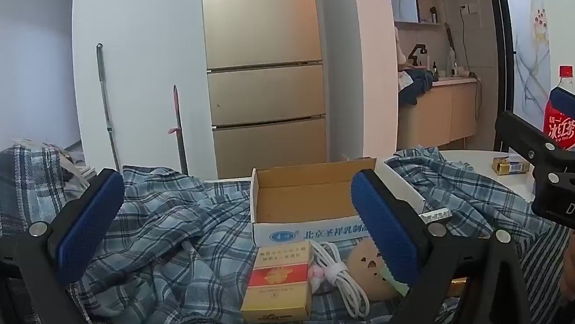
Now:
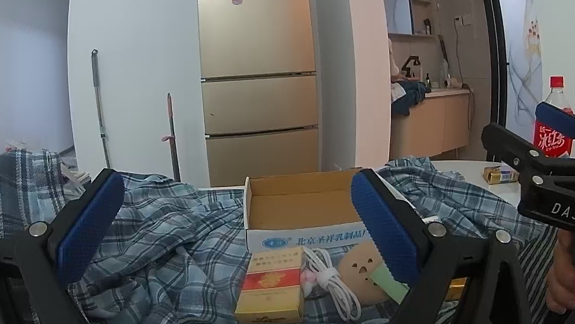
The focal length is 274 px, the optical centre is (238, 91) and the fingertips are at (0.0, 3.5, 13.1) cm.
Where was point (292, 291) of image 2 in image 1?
[299, 288]
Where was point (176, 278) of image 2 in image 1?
[182, 274]
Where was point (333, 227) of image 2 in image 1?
[341, 220]
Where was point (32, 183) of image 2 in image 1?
[31, 181]
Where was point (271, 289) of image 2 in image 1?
[278, 285]
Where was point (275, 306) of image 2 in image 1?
[282, 304]
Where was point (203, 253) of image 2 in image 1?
[210, 247]
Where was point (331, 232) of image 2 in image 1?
[339, 225]
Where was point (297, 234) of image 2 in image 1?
[304, 227]
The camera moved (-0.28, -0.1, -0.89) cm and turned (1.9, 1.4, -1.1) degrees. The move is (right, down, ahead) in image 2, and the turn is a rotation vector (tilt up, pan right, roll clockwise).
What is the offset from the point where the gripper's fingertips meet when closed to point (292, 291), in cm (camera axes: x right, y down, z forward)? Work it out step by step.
Match in image 1: (299, 288)
Lens distortion: too large to triangulate
Depth ≈ 18.6 cm
Right of the camera ≈ 4.7 cm
Down from the camera ≈ 17.3 cm
From the fingertips = (right, down, depth) - fingertips = (4.7, 17.3, 18.6) - (0.0, 3.5, 13.1) = (4.7, 13.8, 5.5) cm
Between the fingers? no
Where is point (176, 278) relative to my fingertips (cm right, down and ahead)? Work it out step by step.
Match in image 1: (182, 274)
Lens distortion: too large to triangulate
Depth ≈ 25.9 cm
Right of the camera ≈ -7.3 cm
Down from the camera ≈ 22.0 cm
From the fingertips = (right, down, depth) - fingertips = (-7.3, 22.0, 25.9) - (0.0, 3.5, 13.1) = (-7.3, 18.5, 12.8) cm
Between the fingers? no
